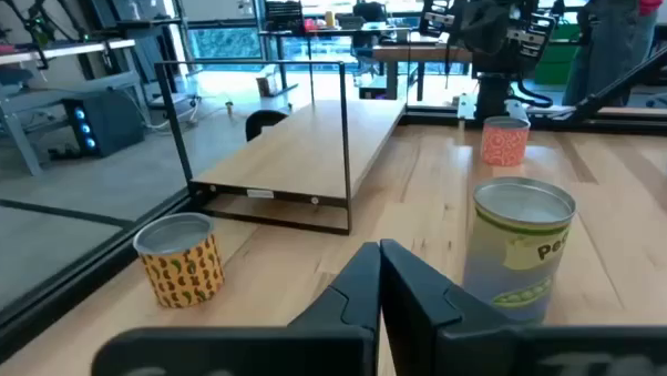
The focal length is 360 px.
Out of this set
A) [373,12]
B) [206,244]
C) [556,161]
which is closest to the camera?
[206,244]

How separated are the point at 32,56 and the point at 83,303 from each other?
124.39 inches

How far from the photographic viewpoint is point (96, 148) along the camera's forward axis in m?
2.976

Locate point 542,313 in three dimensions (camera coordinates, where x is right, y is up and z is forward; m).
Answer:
(0.153, -0.092, 0.256)

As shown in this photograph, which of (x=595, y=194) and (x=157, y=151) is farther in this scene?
(x=157, y=151)

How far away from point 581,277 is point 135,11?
4.625 meters

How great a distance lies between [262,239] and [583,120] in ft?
2.027

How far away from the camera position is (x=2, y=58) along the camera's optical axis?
8.052 feet

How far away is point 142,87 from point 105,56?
15.61 inches

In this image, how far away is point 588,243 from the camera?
358 mm

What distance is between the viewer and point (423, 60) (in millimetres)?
1896

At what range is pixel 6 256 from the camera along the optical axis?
1.794 m

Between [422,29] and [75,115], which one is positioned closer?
[422,29]

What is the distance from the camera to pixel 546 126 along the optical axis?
660 mm

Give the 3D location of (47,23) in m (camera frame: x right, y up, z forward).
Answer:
(-2.467, 1.412, 3.158)

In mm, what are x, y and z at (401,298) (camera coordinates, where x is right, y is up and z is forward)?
(15, -24, 78)

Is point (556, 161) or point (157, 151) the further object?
point (157, 151)

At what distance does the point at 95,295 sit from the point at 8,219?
2.469 metres

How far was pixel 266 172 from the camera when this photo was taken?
0.444 metres

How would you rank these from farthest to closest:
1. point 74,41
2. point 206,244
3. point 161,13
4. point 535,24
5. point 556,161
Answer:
point 161,13 → point 74,41 → point 556,161 → point 535,24 → point 206,244

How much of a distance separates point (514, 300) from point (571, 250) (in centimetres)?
15.8

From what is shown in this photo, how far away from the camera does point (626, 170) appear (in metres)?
0.497

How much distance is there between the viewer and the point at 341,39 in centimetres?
390.5
